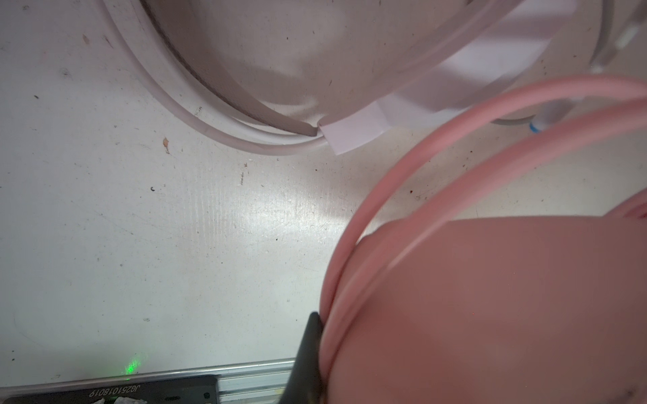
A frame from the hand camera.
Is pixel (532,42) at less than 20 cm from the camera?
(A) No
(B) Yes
B
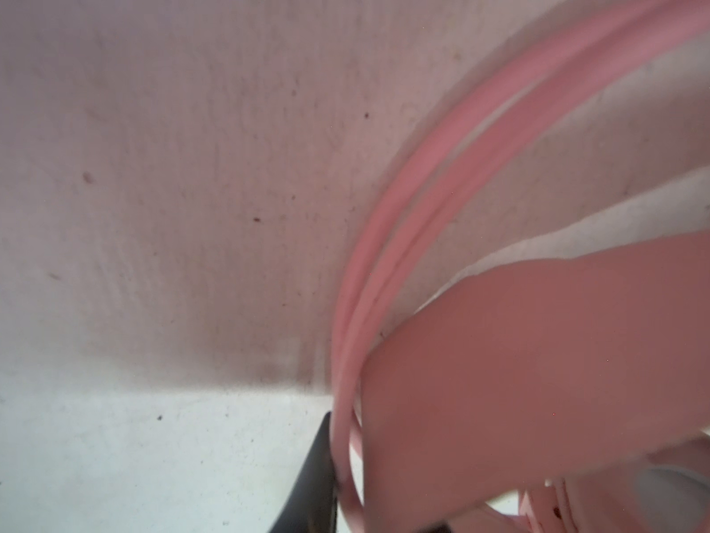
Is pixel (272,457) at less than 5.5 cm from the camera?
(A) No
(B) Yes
A
